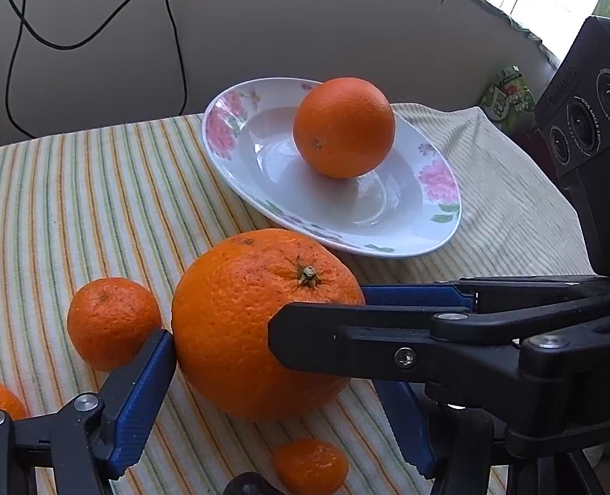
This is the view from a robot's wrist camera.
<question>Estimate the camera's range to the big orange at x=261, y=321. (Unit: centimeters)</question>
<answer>10</answer>
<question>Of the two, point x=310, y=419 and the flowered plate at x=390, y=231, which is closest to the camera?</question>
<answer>point x=310, y=419</answer>
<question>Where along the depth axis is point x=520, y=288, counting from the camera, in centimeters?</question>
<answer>11</answer>
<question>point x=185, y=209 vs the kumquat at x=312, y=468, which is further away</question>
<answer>point x=185, y=209</answer>
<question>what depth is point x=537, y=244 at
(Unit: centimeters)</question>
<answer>28</answer>
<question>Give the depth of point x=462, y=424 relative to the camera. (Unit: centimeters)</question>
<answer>7</answer>
